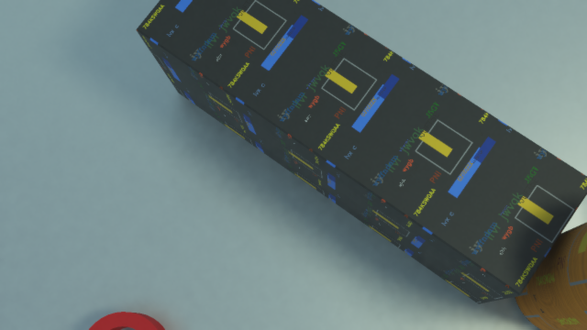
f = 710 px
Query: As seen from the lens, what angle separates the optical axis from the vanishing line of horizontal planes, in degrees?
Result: 76
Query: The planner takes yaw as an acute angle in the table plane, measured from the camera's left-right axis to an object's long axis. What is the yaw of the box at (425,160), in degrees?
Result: 36
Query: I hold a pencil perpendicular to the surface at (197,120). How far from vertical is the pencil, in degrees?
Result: 0
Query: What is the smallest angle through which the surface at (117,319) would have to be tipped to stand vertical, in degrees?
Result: 90
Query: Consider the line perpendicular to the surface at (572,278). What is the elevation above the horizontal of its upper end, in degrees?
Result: 0
